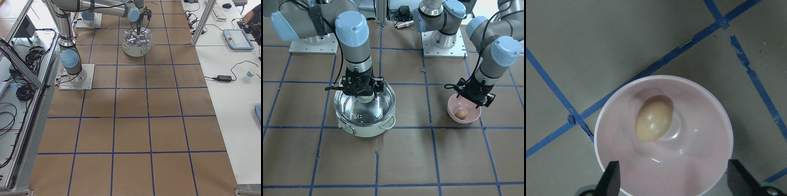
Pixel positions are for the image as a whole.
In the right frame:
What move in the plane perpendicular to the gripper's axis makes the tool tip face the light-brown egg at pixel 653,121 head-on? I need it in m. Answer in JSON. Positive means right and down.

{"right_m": -0.017, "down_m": -0.022}

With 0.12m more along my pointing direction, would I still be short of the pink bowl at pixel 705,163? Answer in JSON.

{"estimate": false}

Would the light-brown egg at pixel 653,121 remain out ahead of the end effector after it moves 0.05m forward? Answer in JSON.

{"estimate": true}

